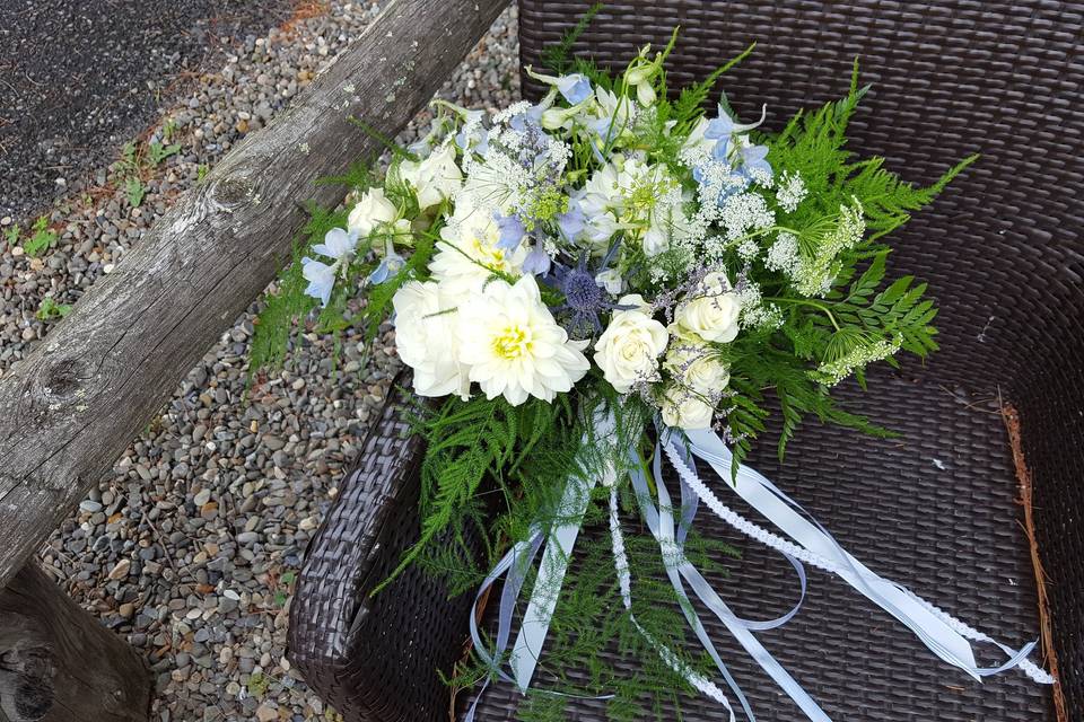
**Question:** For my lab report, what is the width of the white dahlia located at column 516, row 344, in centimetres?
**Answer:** roughly 9.0 cm

